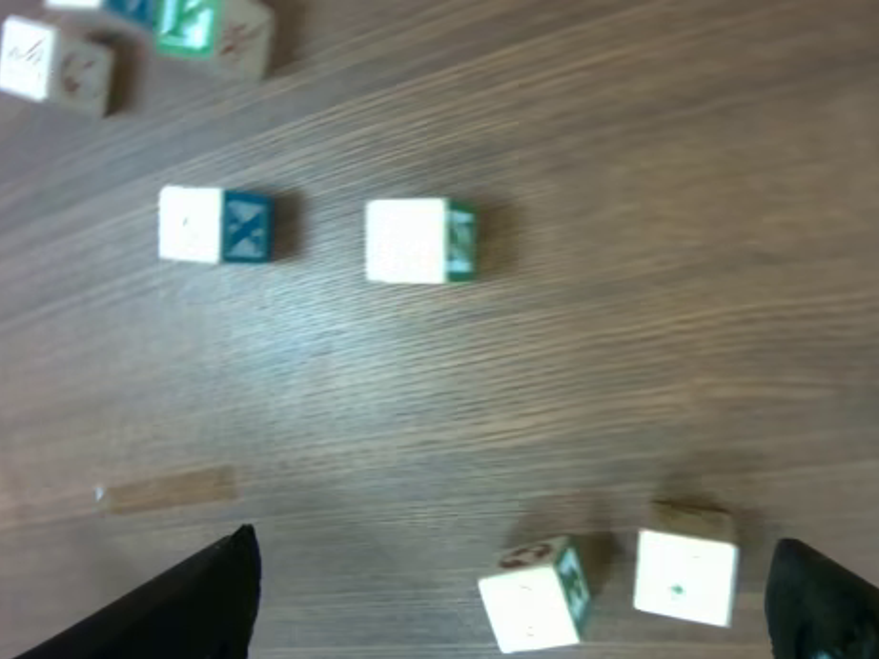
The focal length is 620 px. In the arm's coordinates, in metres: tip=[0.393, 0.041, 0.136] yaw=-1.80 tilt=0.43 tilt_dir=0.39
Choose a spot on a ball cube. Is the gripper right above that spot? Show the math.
Ball cube: pixel (424, 227)
Going straight down, the gripper lands at: (614, 403)
Error right in the picture ≈ -0.064 m
Error up in the picture ≈ 0.064 m
Picture right, in the arm's axes = (cos(yaw), sin(yaw)) = (cos(-1.80), sin(-1.80)) = (-0.227, -0.974)
Picture up, in the arm's axes = (-sin(yaw), cos(yaw)) = (0.974, -0.227)
Move = error right × picture right + error up × picture up = -0.064 × (-0.227, -0.974) + 0.064 × (0.974, -0.227) = (0.077, 0.048) m
Target = tip + move = (0.393, 0.041) + (0.077, 0.048) = (0.470, 0.089) m
Length of the move = √(0.077² + 0.048²) = 0.091 m
Lined up (within 0.02 m)? 0.091 ≥ 0.02, so no
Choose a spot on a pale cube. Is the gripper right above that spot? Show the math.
Pale cube: pixel (54, 67)
Going straight down, the gripper lands at: (614, 403)
Error right in the picture ≈ -0.238 m
Error up in the picture ≈ 0.137 m
Picture right, in the arm's axes = (cos(yaw), sin(yaw)) = (cos(-1.80), sin(-1.80)) = (-0.227, -0.974)
Picture up, in the arm's axes = (-sin(yaw), cos(yaw)) = (0.974, -0.227)
Move = error right × picture right + error up × picture up = -0.238 × (-0.227, -0.974) + 0.137 × (0.974, -0.227) = (0.187, 0.201) m
Target = tip + move = (0.393, 0.041) + (0.187, 0.201) = (0.580, 0.242) m
Length of the move = √(0.187² + 0.201²) = 0.275 m
Lined up (within 0.02 m)? 0.275 ≥ 0.02, so no
